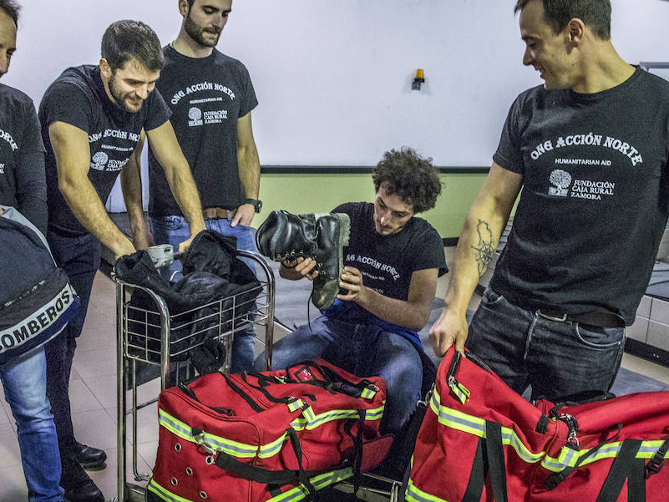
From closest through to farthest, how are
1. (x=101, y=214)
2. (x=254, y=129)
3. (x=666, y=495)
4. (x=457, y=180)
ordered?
(x=666, y=495), (x=101, y=214), (x=254, y=129), (x=457, y=180)

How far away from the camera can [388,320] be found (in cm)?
238

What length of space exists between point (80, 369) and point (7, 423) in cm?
66

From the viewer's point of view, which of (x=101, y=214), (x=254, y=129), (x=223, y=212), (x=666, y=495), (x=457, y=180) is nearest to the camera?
(x=666, y=495)

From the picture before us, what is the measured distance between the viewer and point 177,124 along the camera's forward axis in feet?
9.75

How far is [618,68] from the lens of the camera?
1.78m

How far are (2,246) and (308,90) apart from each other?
5.03 meters

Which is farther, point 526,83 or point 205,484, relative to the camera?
point 526,83

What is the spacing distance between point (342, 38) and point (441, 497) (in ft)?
18.8

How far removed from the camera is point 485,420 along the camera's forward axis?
1.67 meters

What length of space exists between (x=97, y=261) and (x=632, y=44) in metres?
8.04

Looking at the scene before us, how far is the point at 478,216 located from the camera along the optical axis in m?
2.02

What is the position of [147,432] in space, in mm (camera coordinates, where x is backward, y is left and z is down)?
(-3123, 811, 785)

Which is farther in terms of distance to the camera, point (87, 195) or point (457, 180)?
point (457, 180)

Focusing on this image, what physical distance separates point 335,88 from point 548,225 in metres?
5.24

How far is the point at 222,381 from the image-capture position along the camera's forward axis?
201 cm

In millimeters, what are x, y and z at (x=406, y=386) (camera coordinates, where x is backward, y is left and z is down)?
(-2317, -231, 435)

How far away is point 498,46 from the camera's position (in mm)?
7808

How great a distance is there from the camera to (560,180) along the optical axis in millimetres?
1833

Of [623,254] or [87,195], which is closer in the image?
[623,254]

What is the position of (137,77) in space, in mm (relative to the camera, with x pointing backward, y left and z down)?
(-2237, 607, -534)

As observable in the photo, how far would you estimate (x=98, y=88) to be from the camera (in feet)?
7.75

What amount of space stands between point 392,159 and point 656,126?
0.90 meters
